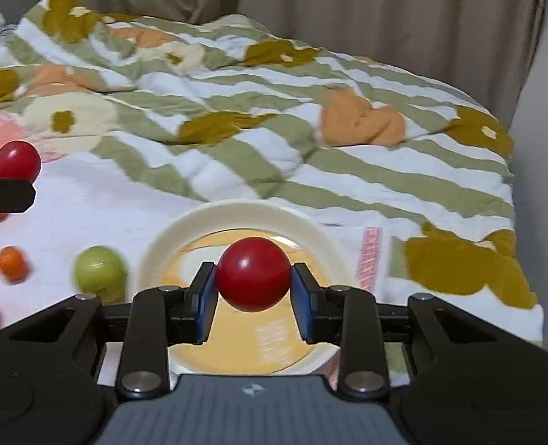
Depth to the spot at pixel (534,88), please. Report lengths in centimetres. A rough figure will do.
93 cm
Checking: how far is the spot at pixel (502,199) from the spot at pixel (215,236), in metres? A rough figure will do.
0.65 m
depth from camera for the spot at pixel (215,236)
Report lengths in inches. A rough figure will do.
15 in
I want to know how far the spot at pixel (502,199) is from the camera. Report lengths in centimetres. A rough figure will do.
72 cm
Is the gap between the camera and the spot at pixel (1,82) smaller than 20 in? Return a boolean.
False
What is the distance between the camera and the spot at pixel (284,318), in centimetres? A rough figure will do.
34 cm
